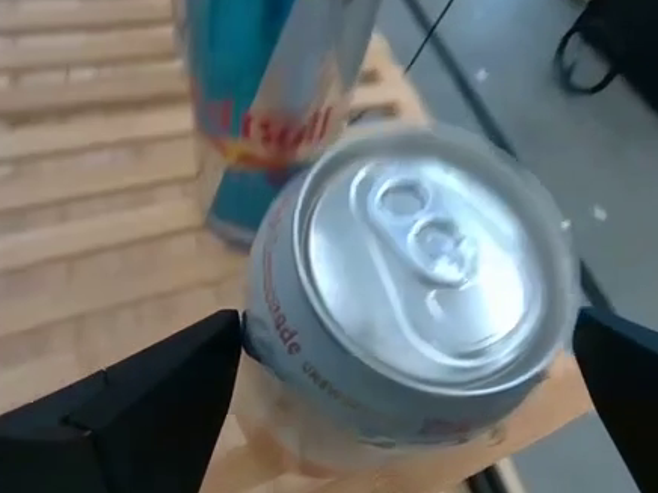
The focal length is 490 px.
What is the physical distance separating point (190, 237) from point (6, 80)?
0.121 meters

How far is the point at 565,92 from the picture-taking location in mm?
1993

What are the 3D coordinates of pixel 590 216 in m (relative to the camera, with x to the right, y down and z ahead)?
(0.944, -0.108, 1.687)

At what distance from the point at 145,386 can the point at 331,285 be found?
0.032m

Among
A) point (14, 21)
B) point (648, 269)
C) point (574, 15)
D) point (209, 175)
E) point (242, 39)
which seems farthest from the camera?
point (574, 15)

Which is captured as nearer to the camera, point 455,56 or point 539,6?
point 455,56

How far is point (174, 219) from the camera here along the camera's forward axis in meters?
0.216

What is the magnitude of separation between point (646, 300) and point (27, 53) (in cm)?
180.2

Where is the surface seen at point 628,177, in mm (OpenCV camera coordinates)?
(1179, -272, 1826)

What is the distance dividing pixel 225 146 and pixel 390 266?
0.309ft

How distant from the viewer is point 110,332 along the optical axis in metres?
0.187

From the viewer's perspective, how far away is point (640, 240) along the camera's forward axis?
5.496 ft

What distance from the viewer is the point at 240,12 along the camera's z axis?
116 millimetres

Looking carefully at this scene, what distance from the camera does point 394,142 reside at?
0.312 feet

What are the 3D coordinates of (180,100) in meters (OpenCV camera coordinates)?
(-0.074, -0.074, 0.251)

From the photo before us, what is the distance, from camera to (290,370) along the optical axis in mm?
91

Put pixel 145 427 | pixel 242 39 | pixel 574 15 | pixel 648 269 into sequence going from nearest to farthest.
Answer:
1. pixel 145 427
2. pixel 242 39
3. pixel 648 269
4. pixel 574 15

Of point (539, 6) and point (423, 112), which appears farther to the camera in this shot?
point (539, 6)

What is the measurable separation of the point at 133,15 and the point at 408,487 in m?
0.274

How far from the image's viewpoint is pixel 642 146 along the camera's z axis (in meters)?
1.922

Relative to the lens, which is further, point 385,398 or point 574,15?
point 574,15

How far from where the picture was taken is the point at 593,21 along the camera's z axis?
1907mm

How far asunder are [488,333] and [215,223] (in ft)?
0.479
